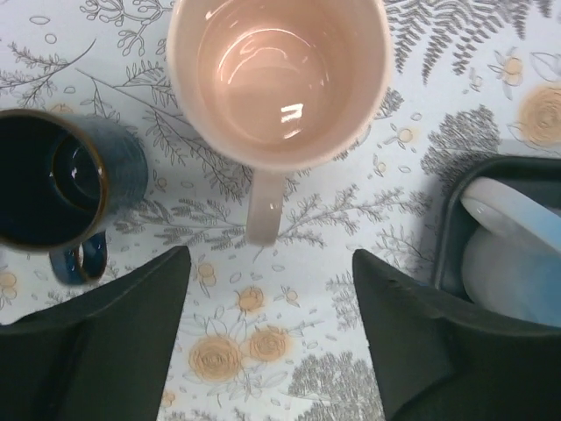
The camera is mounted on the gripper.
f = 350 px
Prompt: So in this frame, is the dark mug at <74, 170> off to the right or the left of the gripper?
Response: left

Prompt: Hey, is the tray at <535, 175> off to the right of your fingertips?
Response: yes

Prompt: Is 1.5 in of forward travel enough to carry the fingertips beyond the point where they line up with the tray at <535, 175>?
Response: no

